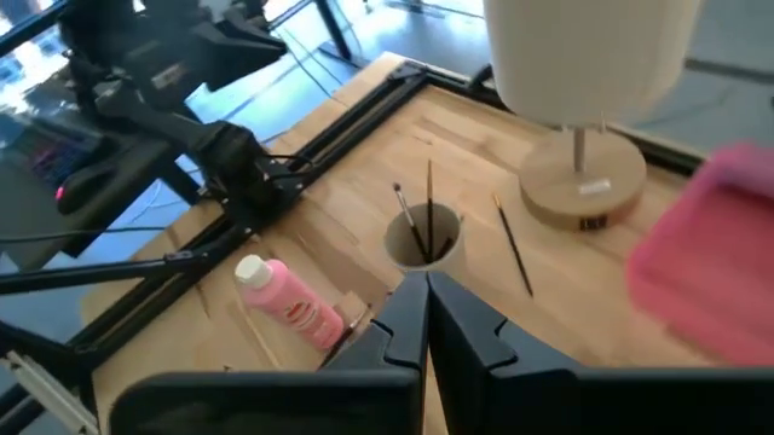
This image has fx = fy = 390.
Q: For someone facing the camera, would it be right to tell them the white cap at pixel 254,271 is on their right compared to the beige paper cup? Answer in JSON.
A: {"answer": "yes"}
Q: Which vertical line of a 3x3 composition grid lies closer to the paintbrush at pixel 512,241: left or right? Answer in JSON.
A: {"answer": "right"}
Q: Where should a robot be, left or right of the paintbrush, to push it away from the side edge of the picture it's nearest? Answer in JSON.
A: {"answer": "right"}
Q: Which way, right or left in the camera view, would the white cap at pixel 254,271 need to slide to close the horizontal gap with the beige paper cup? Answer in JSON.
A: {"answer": "right"}
